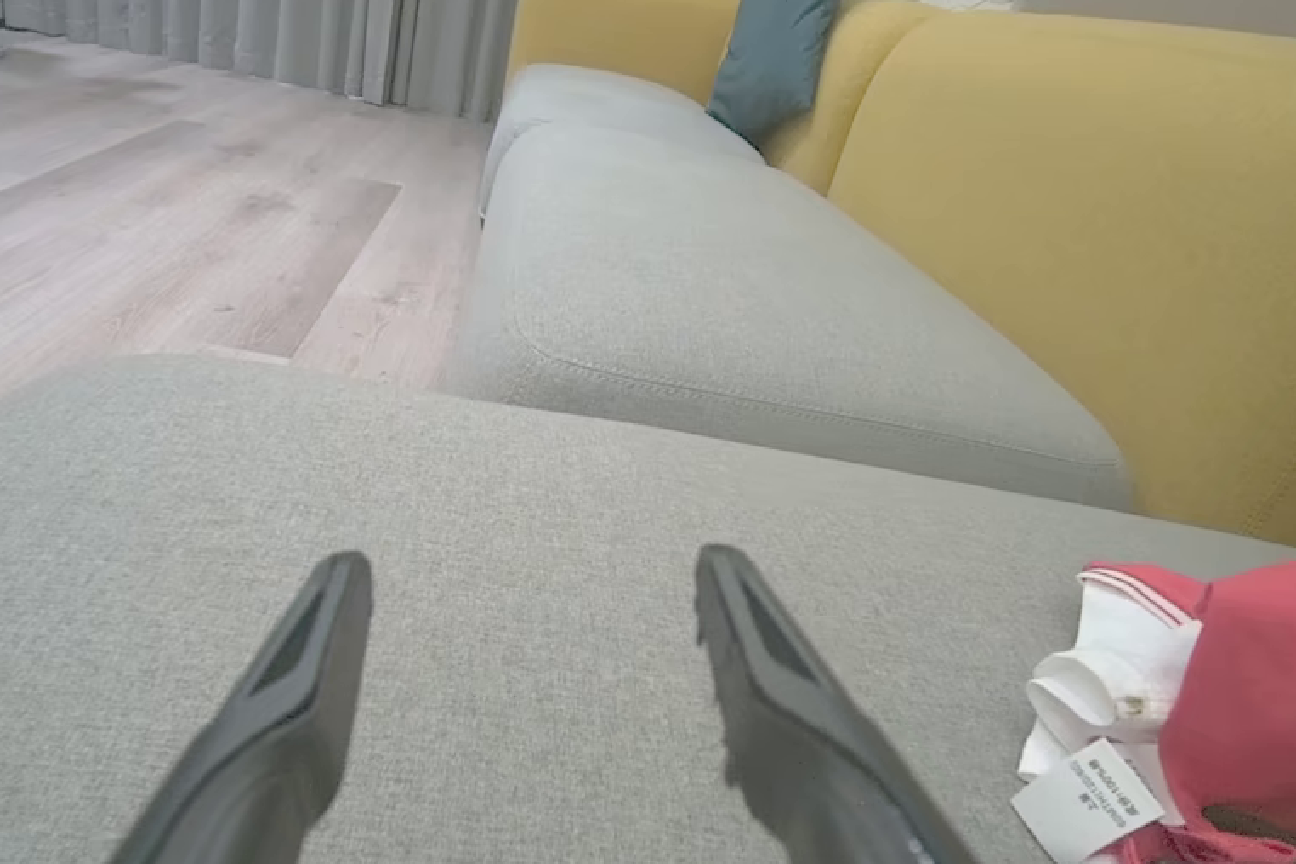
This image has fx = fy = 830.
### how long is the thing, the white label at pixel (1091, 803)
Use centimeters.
3.4 centimetres

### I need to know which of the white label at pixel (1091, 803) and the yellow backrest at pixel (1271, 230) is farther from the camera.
the yellow backrest

